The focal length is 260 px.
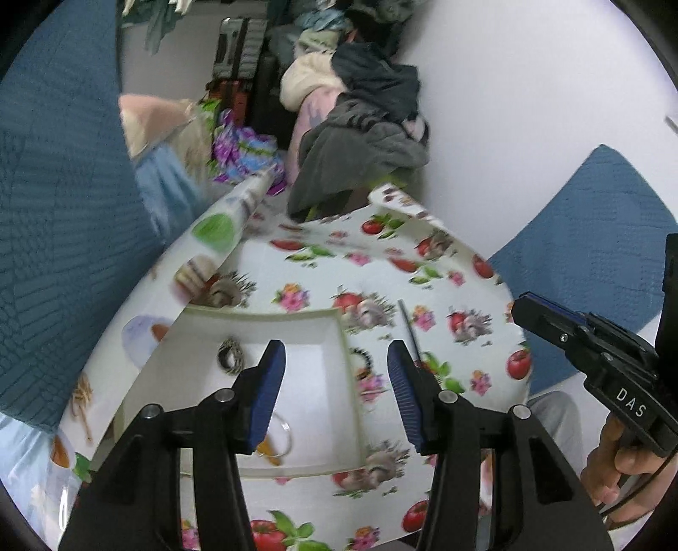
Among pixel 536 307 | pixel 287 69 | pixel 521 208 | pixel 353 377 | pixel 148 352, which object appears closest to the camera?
pixel 536 307

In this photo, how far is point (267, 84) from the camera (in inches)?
42.06

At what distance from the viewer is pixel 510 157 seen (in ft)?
1.835

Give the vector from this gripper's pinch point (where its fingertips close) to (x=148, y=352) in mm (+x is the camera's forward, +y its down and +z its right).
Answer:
(55, 31, -170)

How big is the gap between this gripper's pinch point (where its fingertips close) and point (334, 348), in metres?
0.186

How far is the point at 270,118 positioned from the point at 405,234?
109.8 cm

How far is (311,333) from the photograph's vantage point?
13.00 inches

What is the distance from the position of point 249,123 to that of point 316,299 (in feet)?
4.523

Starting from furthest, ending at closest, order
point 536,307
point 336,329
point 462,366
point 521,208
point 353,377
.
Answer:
point 521,208
point 462,366
point 336,329
point 353,377
point 536,307

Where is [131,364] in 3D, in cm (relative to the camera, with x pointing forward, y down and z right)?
(16.7, 7.4, -17.9)

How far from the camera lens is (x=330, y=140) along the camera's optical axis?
2.450 ft

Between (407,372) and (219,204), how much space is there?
0.456m

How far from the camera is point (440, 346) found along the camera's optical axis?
442mm

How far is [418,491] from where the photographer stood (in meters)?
0.286

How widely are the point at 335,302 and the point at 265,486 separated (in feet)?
0.987

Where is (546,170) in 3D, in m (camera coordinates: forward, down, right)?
(0.451, -0.276, 0.527)

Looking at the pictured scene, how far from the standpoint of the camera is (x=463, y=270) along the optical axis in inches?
22.90

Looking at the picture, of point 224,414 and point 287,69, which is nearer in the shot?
point 224,414

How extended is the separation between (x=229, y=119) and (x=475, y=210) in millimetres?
1241

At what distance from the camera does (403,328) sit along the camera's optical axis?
0.440 meters

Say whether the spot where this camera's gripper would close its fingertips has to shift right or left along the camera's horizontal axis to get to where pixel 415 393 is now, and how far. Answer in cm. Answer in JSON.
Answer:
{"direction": "right", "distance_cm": 2.8}

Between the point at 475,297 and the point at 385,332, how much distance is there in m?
0.267

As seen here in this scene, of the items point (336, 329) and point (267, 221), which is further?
point (267, 221)

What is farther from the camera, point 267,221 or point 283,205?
point 283,205

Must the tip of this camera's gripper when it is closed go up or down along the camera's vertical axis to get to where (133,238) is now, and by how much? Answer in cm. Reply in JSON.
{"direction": "up", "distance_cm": 9.5}

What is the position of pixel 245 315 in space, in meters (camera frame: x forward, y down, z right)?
(0.265, 0.037, -0.096)

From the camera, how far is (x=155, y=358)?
0.275 metres
